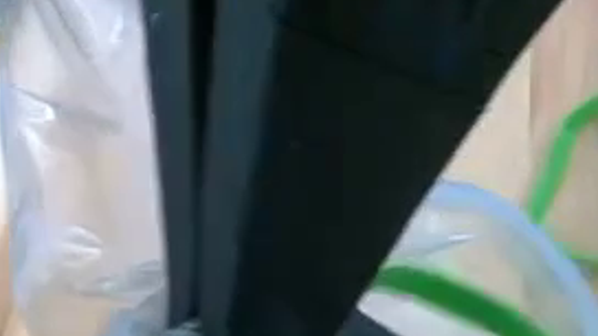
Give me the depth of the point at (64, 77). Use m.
Estimated at 0.130 m.
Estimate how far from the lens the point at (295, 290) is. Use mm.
Roughly 72 mm from the viewpoint.
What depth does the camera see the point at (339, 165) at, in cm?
Maybe 6.7 cm.
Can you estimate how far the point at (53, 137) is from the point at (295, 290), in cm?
Estimated: 7.7 cm.
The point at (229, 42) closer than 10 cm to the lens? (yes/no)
Yes
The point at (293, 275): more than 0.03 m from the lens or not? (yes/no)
Yes
